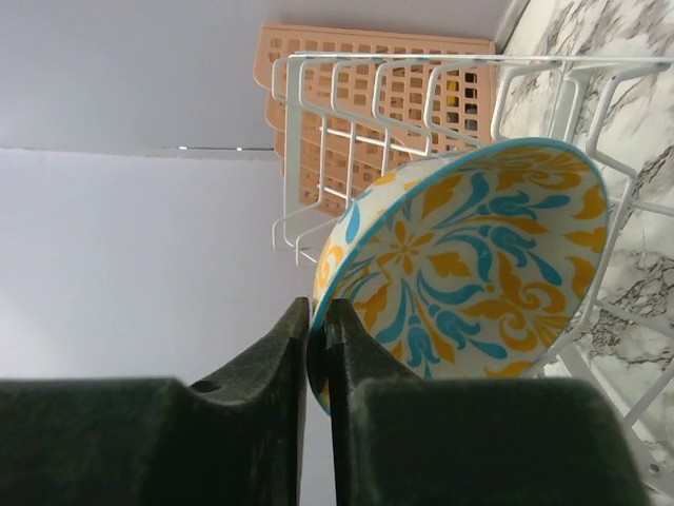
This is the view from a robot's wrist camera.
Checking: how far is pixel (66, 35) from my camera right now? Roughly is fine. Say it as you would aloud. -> five hundred thirty-one millimetres
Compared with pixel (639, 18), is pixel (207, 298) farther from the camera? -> yes
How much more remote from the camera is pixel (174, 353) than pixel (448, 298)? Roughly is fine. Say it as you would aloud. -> five hundred seventeen millimetres
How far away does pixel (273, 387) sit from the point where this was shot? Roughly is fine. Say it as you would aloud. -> seventy-five millimetres
